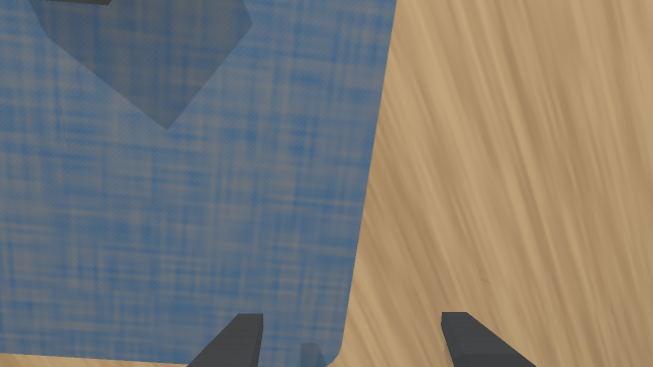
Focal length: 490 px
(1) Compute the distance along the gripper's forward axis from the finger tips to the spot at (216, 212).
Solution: 5.2 centimetres
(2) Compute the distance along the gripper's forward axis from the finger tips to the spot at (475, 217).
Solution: 5.7 centimetres
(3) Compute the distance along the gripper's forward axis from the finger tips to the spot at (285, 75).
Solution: 5.3 centimetres
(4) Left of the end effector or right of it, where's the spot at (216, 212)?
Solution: left
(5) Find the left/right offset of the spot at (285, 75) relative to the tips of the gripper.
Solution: 2.2 centimetres left
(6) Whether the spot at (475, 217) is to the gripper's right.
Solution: yes
